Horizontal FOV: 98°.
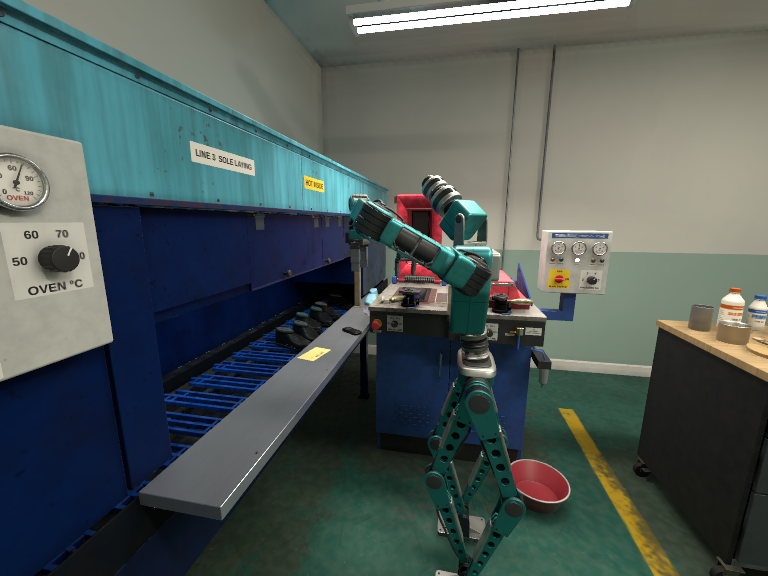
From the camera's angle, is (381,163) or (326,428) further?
(381,163)

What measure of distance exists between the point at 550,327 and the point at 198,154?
308.4 centimetres

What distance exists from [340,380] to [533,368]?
1.791 m

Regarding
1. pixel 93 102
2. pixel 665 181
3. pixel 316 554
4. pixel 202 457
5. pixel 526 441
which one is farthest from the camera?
pixel 665 181

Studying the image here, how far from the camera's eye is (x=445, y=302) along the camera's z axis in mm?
1751

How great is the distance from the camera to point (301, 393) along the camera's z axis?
1.040 m

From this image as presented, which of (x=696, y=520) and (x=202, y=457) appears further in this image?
(x=696, y=520)

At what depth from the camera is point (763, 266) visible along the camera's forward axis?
2.671 m

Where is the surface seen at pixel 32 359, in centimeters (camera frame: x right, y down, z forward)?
(-48.0, 9.8, 45.9)

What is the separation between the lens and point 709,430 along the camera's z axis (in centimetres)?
135.5

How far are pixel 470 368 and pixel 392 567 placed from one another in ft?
2.967

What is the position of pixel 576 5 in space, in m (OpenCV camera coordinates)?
(0.840, -1.233, 1.467)

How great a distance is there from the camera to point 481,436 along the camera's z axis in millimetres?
1039

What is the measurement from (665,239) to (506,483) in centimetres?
276.2

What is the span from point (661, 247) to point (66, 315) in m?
3.609

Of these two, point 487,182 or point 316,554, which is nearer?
point 316,554

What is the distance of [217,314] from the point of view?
1.734 metres

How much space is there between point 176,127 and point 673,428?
222.3 centimetres

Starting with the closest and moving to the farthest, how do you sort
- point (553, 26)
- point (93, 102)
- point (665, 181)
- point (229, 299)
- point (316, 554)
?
point (93, 102) → point (316, 554) → point (229, 299) → point (553, 26) → point (665, 181)

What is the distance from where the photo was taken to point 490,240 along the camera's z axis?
3.032 metres

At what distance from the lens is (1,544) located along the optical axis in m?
0.474

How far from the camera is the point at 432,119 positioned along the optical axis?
2.934 m

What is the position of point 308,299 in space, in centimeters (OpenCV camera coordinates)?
(-63.1, 9.6, 280.7)
